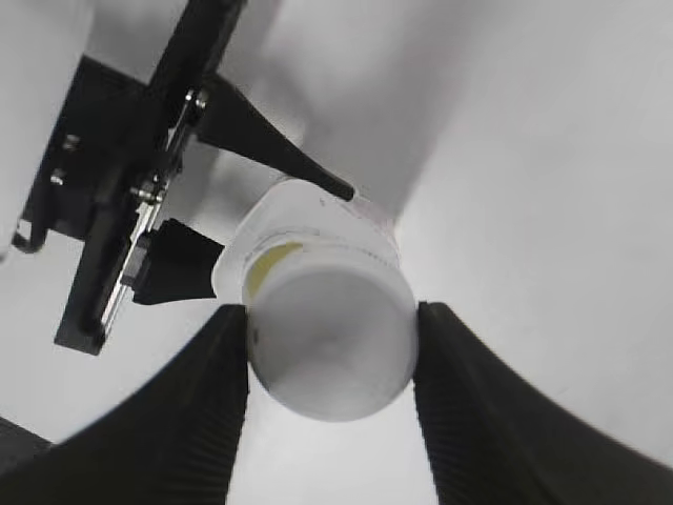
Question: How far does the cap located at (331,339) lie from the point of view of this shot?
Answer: Roughly 12 centimeters

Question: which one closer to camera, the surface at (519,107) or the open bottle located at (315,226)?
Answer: The open bottle located at (315,226)

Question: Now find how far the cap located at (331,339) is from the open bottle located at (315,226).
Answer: Roughly 6 centimeters

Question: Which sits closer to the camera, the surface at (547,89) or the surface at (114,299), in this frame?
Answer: The surface at (114,299)

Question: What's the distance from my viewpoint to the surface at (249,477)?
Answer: Roughly 32 centimeters

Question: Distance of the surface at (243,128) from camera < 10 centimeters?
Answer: Nope

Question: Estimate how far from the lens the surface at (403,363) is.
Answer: Roughly 12 centimeters

